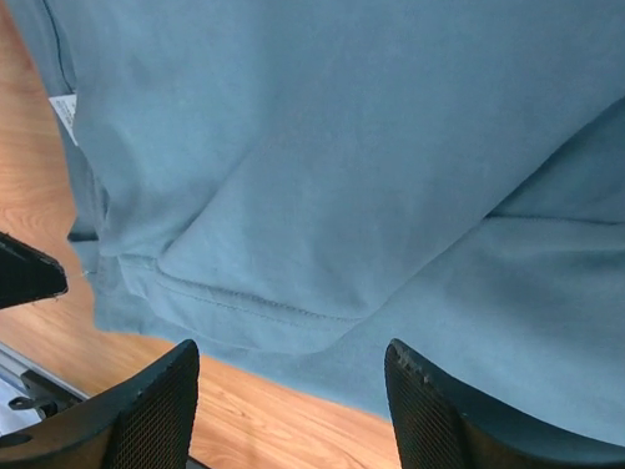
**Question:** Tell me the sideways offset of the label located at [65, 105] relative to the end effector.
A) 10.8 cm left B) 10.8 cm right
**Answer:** A

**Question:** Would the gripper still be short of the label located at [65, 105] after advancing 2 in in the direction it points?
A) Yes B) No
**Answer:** A

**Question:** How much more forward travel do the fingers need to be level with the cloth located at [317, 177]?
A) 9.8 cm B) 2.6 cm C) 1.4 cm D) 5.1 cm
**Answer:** D

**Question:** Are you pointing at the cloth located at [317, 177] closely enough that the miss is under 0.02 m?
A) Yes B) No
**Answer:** B

